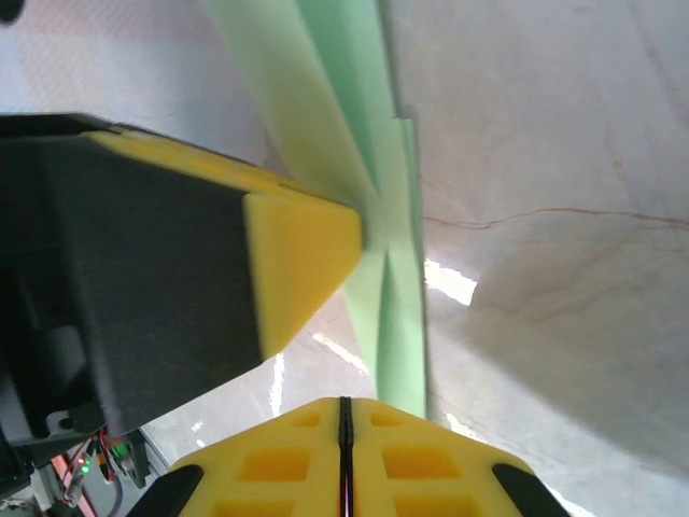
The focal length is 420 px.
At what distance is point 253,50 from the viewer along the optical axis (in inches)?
4.83

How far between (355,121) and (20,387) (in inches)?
3.64

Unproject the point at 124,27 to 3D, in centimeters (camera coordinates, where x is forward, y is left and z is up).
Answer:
(17.0, 8.7, 9.5)

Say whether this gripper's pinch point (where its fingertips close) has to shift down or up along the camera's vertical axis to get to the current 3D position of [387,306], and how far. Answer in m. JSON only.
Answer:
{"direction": "up", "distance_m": 0.022}

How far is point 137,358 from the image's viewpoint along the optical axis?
0.262 feet

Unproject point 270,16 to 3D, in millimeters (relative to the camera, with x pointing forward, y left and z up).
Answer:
(114, 19, 66)

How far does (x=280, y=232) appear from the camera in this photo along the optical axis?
0.083m

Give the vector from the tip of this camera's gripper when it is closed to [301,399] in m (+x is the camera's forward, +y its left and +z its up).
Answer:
(0.069, 0.016, -0.018)

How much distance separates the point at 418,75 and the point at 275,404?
5.51 inches

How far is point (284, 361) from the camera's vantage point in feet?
0.532

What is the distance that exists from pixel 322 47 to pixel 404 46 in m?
0.024

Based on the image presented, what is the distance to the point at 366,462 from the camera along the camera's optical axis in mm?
63

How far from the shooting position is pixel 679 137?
6.4cm

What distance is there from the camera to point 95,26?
0.615ft

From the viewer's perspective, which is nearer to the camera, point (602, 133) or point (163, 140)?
point (602, 133)

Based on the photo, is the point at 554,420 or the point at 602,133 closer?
the point at 602,133

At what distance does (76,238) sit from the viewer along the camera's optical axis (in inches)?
2.77

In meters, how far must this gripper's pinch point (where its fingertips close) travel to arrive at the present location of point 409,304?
0.034

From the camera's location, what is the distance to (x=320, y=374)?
0.149 metres

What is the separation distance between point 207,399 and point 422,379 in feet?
0.501

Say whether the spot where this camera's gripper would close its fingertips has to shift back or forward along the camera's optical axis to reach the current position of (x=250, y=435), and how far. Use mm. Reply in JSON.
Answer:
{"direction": "back", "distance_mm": 21}

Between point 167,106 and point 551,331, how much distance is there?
156 mm

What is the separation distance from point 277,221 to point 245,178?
1.6 cm

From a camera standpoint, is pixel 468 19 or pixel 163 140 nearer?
pixel 468 19

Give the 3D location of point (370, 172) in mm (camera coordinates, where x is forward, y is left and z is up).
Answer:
(106, -8, 22)
